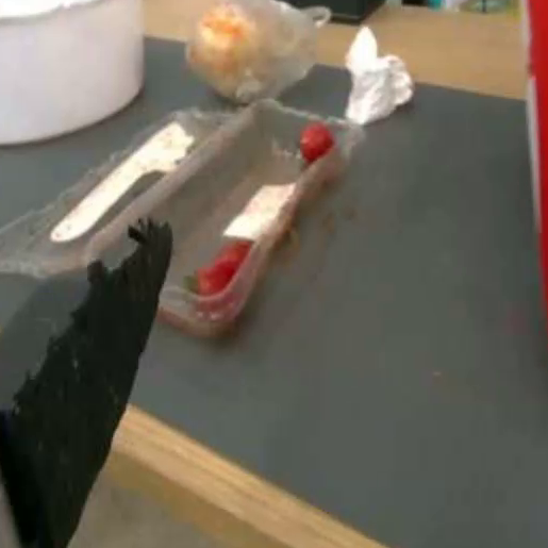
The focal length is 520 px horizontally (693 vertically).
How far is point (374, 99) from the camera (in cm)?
47.9
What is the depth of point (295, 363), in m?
0.28
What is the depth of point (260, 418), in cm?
25.5
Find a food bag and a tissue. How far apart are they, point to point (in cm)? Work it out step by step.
Food bag: at (252, 46), depth ≈ 49.6 cm
Tissue: at (383, 85), depth ≈ 47.5 cm
Gap in the image plane ≈ 12.8 cm
Depth gap = 49.6 - 47.5 = 2.1 cm
Total distance = sqrt(gap in the image plane^2 + depth gap^2) = sqrt(12.8^2 + 2.1^2) = 13.0 cm
